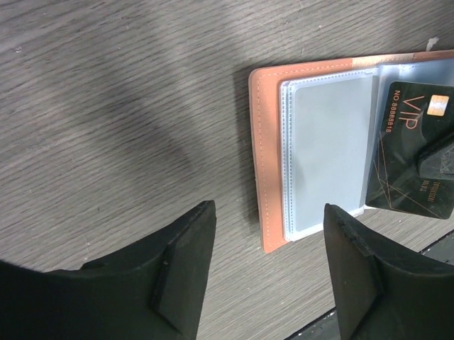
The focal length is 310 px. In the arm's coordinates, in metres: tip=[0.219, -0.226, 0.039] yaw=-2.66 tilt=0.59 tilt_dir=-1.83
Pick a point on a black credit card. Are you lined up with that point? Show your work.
Black credit card: at (427, 108)
Going straight down, the gripper lands at: (247, 183)
Offset right in the picture ≈ 0.096 m
Offset up in the picture ≈ 0.040 m
Picture right, in the arm's axes = (cos(yaw), sin(yaw)) = (cos(-2.66), sin(-2.66)) = (-0.886, -0.463)
Picture up, in the arm's axes = (-sin(yaw), cos(yaw)) = (0.463, -0.886)
Move = offset right × picture right + offset up × picture up = 0.096 × (-0.886, -0.463) + 0.040 × (0.463, -0.886) = (-0.067, -0.080) m
New position = tip + move = (0.219, -0.226) + (-0.067, -0.080) = (0.152, -0.306) m
Distance to move = √((-0.067)² + (-0.080)²) = 0.104 m
Lined up (within 0.02 m)? 0.104 ≥ 0.02, so no
